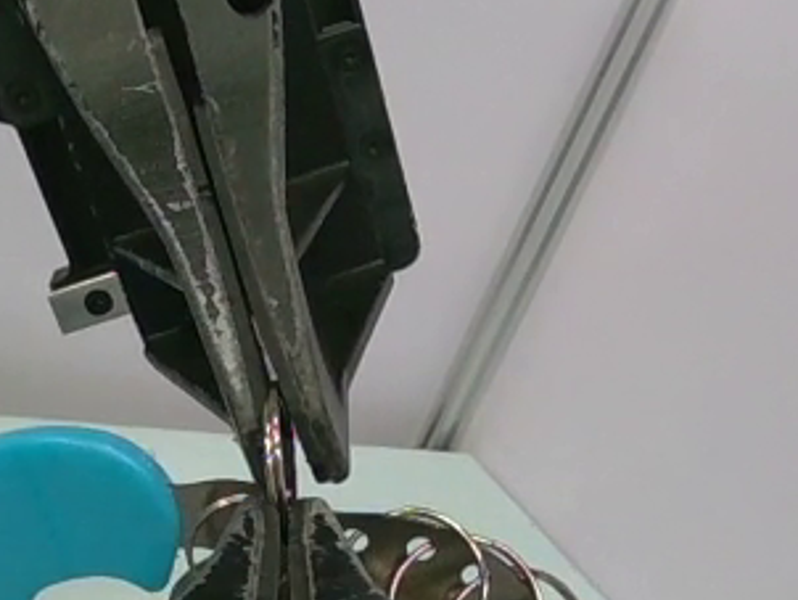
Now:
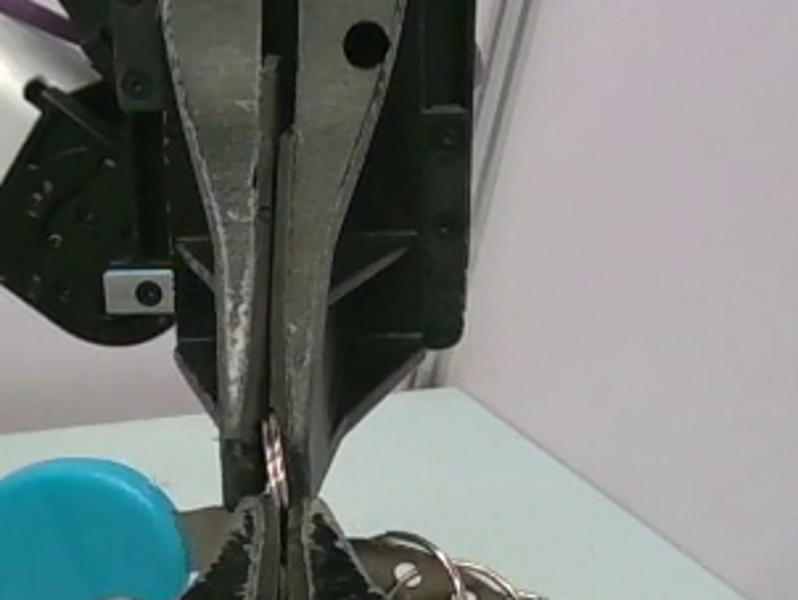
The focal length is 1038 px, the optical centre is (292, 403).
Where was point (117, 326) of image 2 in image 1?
moved
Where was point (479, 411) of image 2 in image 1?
[490, 483]
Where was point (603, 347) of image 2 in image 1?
[627, 444]
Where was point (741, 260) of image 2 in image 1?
[785, 386]
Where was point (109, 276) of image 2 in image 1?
moved
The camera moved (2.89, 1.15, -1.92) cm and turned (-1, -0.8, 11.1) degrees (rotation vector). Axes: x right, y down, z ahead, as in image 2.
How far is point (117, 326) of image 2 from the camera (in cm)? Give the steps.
Match in image 1: it moved, so can't triangulate
Depth ≈ 30.7 cm
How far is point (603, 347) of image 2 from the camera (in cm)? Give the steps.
Match in image 1: (627, 444)
Lens distortion: small
With the camera's turn undone = (627, 444) rotated by (1, 0.8, -11.1) degrees = (643, 359)
Shift in x = 643 - 603 = 40 px
Pixels from centre = 643 - 292 = 351 px
Depth = (focal length * move right - pixels from centre * move ahead) / shift = (1038 * 2.89 - 351 * (-1.92)) / 40 = (2999.82 - (-673.92)) / 40 = 3673.74 / 40 = 91.8 cm
